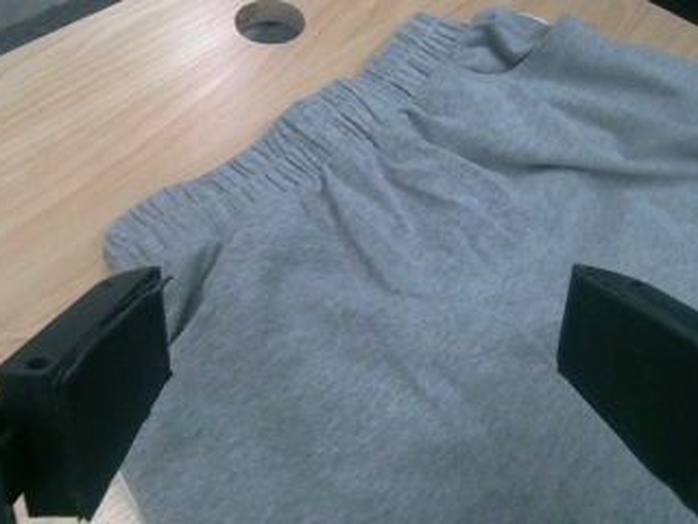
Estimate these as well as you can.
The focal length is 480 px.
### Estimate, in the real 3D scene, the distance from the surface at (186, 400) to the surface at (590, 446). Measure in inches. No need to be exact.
7

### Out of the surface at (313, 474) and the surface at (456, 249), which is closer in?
surface at (313, 474)

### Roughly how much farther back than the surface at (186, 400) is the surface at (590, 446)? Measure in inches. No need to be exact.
1

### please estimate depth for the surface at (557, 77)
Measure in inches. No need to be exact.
12

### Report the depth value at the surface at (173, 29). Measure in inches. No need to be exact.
12

